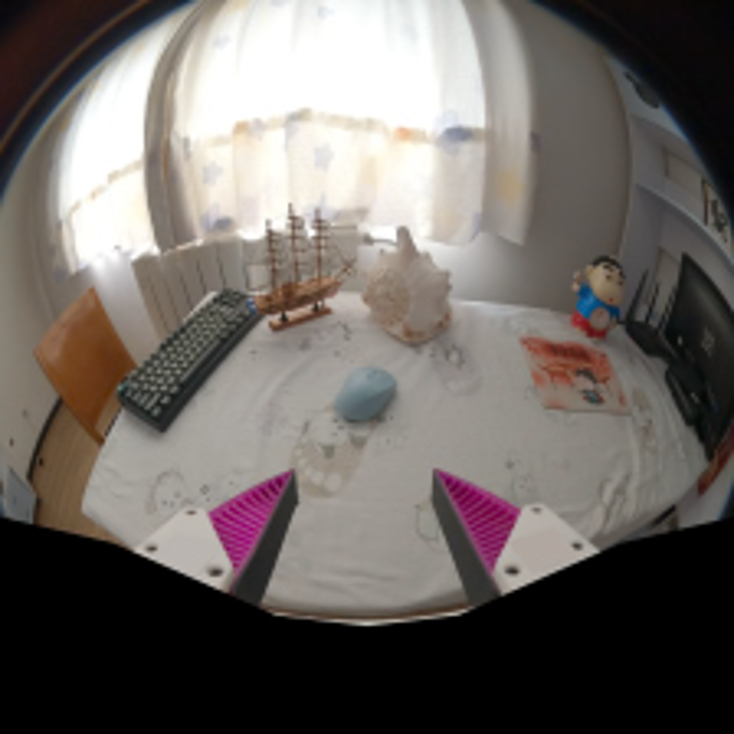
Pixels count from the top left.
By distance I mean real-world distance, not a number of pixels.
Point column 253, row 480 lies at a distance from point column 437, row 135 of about 76 cm.
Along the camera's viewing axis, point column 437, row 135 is 49 cm out.
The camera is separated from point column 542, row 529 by 8 cm.
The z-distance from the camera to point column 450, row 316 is 59 cm.
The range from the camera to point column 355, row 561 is 25 cm.
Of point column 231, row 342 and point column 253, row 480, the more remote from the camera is point column 231, row 342.
